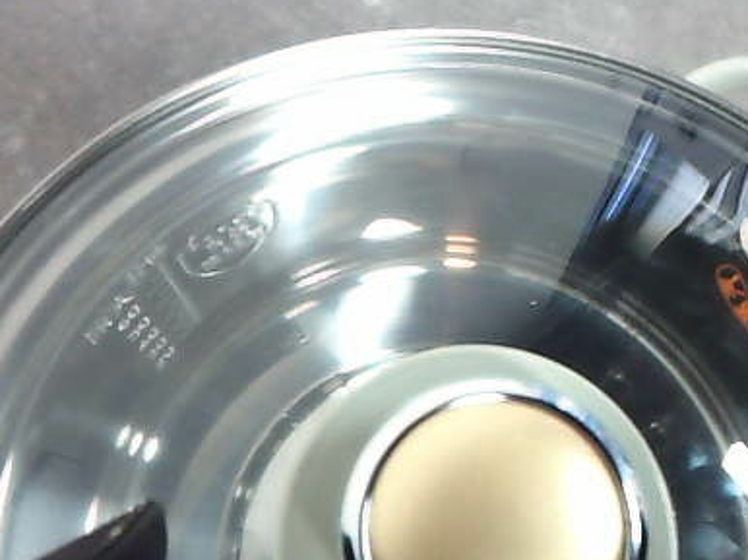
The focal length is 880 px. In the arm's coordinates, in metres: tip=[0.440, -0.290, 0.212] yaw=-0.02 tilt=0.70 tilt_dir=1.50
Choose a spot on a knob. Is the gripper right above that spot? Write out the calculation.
Knob: pixel (489, 543)
Going straight down, the gripper lands at: (463, 525)
Offset right in the picture ≈ 0.004 m
Offset up in the picture ≈ -0.002 m
Picture right, in the arm's axes = (cos(yaw), sin(yaw)) = (cos(-0.02), sin(-0.02)) = (1.000, -0.020)
Picture up, in the arm's axes = (-sin(yaw), cos(yaw)) = (0.020, 1.000)
Move = offset right × picture right + offset up × picture up = 0.004 × (1.000, -0.020) + (-0.002) × (0.020, 1.000) = (0.004, -0.002) m
New position = tip + move = (0.440, -0.290) + (0.004, -0.002) = (0.444, -0.292) m
Length of the move = √(0.004² + (-0.002)²) = 0.004 m
Lined up (within 0.02 m)? 0.004 < 0.02, so yes
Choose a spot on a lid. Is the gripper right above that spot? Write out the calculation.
Lid: pixel (219, 328)
Going straight down, the gripper lands at: (463, 525)
Offset right in the picture ≈ -0.060 m
Offset up in the picture ≈ 0.063 m
Picture right, in the arm's axes = (cos(yaw), sin(yaw)) = (cos(-0.02), sin(-0.02)) = (1.000, -0.020)
Picture up, in the arm's axes = (-sin(yaw), cos(yaw)) = (0.020, 1.000)
Move = offset right × picture right + offset up × picture up = -0.060 × (1.000, -0.020) + 0.063 × (0.020, 1.000) = (-0.059, 0.064) m
New position = tip + move = (0.440, -0.290) + (-0.059, 0.064) = (0.381, -0.226) m
Length of the move = √((-0.059)² + 0.064²) = 0.087 m
Lined up (within 0.02 m)? 0.087 ≥ 0.02, so no
